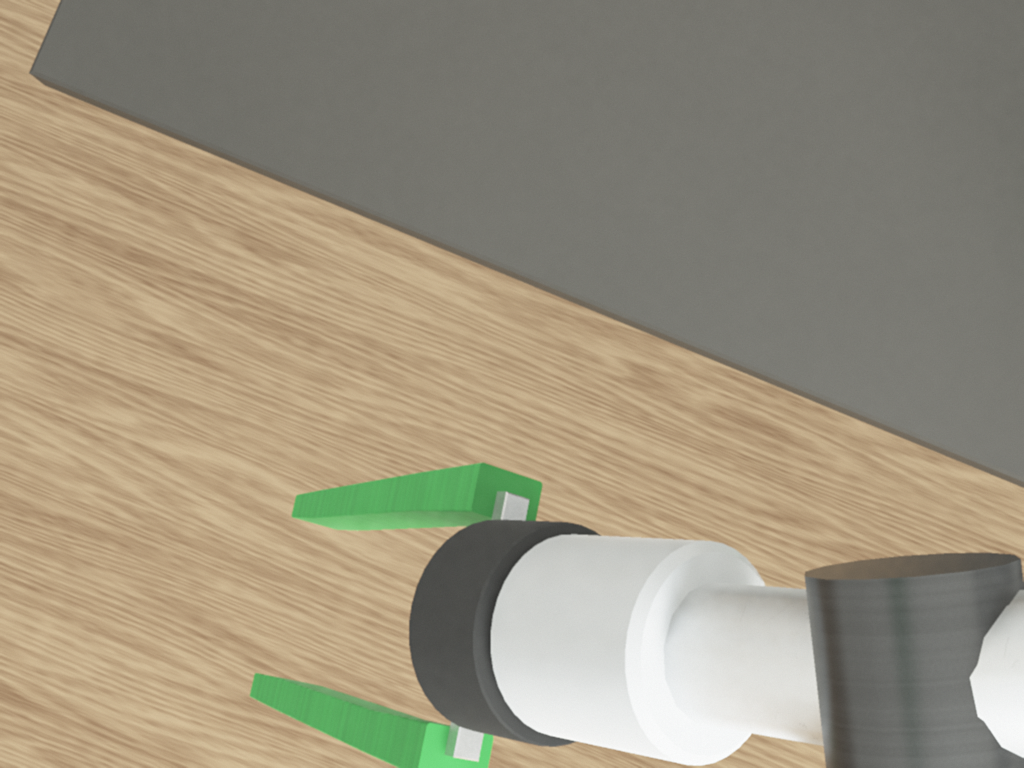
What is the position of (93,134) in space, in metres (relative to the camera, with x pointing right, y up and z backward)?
(-0.473, 0.282, -1.616)

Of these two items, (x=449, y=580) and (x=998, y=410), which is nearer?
(x=449, y=580)

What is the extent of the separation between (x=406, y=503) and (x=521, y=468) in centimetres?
107.8

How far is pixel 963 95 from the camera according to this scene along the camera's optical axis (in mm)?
749

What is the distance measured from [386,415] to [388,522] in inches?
41.42

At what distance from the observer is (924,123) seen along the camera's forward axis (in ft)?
2.454

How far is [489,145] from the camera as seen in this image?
74.7cm

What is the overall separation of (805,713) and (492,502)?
0.536 feet

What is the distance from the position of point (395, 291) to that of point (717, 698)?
125.4 cm

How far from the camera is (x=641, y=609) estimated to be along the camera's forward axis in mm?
393

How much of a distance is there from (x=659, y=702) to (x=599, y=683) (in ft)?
0.058

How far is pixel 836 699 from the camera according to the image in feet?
1.126

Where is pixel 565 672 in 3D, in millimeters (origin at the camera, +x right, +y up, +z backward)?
(15, -83, -410)

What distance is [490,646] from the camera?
1.441ft

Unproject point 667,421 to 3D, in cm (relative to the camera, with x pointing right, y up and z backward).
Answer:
(17.4, -4.2, -160.1)

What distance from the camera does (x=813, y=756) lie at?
5.194 feet

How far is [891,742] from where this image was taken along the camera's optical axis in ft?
1.088

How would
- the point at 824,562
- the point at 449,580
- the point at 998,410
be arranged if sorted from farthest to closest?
the point at 824,562, the point at 998,410, the point at 449,580

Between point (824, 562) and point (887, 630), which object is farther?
point (824, 562)

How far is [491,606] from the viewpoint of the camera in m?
0.440

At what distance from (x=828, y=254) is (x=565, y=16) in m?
0.186

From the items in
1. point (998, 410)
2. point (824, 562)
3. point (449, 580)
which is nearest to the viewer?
point (449, 580)

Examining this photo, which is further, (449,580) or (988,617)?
(449,580)
